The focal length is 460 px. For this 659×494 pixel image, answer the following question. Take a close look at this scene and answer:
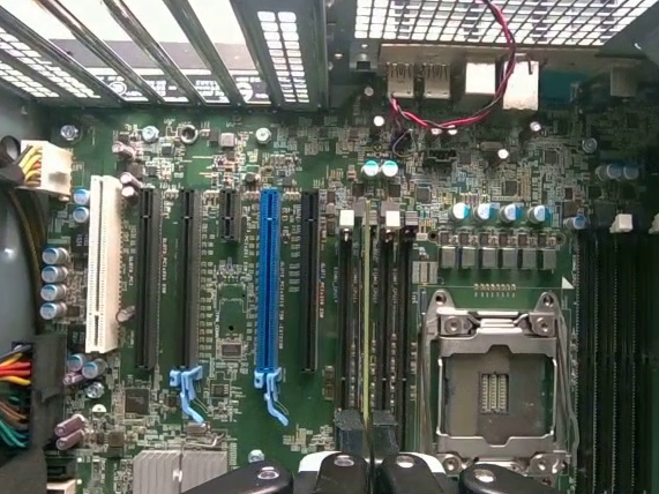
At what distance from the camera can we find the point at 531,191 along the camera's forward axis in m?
0.235

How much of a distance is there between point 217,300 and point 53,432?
0.101m

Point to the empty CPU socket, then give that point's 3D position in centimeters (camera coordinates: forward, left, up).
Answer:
(494, 391), at (23.0, -8.5, -7.4)

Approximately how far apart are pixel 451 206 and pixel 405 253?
1.33 inches

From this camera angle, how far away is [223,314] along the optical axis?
0.235 meters

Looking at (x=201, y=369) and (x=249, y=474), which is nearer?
(x=249, y=474)

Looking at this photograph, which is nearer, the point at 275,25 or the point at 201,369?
the point at 275,25

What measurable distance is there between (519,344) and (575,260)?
0.054 metres

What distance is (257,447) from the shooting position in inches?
9.15

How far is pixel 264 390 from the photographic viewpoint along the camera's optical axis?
0.233m

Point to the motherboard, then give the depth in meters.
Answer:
[234,315], 0.235 meters

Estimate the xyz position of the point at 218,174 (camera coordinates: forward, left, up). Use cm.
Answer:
(23.8, 5.7, 3.7)

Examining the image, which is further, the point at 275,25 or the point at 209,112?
the point at 209,112

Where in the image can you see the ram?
[366,315]

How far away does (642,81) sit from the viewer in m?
0.232

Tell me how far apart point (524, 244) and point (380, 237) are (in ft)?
0.251

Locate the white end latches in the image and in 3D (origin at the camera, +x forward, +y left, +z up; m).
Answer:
(345,216), at (0.217, -0.008, 0.015)

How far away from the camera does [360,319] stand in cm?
23.0

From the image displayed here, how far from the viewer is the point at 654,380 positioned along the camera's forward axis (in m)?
0.230

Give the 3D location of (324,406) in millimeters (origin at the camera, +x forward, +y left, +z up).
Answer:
(233, 2, -82)

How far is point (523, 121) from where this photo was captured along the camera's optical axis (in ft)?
0.766
